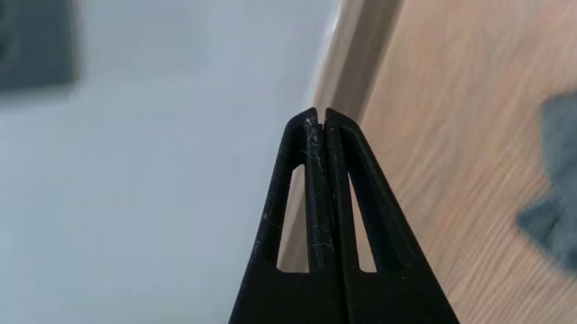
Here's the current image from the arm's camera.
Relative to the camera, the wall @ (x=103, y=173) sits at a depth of 361 mm.
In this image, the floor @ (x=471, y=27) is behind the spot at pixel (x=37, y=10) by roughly 143 mm.
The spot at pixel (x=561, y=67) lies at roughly 357 mm from the camera.
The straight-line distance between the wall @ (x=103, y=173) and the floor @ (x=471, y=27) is 320 mm.
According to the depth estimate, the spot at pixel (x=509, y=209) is 420 mm from the camera.
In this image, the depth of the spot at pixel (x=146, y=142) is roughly 371 mm.
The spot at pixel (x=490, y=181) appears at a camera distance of 426 mm.
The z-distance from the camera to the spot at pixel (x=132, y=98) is 338 mm.
